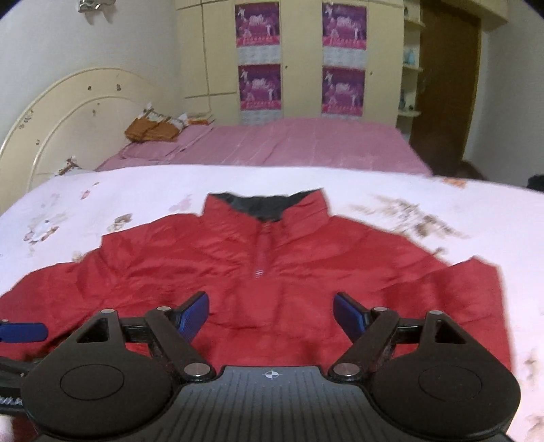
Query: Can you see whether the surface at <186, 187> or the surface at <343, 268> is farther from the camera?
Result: the surface at <186, 187>
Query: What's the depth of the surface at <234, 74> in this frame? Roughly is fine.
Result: about 192 cm
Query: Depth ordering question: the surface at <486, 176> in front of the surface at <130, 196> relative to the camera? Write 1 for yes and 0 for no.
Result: 0
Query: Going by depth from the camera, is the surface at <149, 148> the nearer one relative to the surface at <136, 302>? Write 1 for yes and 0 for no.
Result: 0
